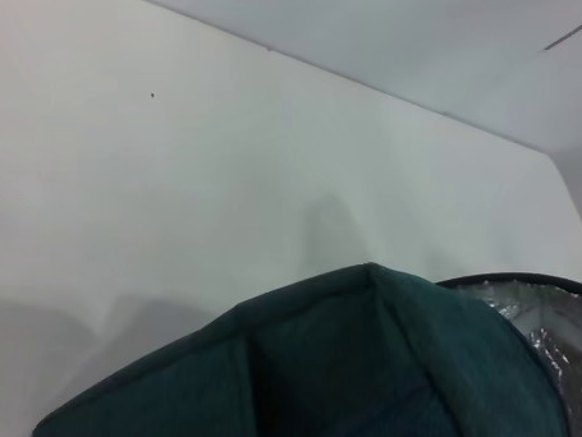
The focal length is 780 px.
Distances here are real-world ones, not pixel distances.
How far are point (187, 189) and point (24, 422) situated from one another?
0.163 meters

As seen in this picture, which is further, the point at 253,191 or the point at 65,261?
the point at 253,191

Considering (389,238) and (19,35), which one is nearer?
(19,35)

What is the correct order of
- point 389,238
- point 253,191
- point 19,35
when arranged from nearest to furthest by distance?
point 19,35, point 253,191, point 389,238

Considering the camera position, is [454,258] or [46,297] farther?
[454,258]

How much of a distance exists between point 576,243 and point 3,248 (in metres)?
0.673

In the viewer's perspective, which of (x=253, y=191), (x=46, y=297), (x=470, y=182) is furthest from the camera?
(x=470, y=182)

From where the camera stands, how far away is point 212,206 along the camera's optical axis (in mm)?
424

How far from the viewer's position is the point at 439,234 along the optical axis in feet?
2.014

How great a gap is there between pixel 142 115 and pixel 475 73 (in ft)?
1.134

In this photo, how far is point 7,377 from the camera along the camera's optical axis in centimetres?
28.8

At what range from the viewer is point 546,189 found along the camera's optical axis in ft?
2.768

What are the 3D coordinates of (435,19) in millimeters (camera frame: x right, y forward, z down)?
(103, 566, -141)

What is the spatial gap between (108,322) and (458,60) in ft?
1.328

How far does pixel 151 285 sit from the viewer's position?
0.364 meters

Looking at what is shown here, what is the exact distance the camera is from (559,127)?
834 millimetres

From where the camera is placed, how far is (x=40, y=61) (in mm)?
376

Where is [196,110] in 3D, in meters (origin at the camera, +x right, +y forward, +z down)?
(-0.055, 0.451, -0.062)

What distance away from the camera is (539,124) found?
0.811 meters

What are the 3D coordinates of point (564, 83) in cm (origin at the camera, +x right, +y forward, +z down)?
(25.2, 73.5, -12.4)

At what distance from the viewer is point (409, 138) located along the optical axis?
0.648 m

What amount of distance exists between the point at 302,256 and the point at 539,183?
0.451m

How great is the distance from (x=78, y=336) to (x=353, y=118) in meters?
0.327
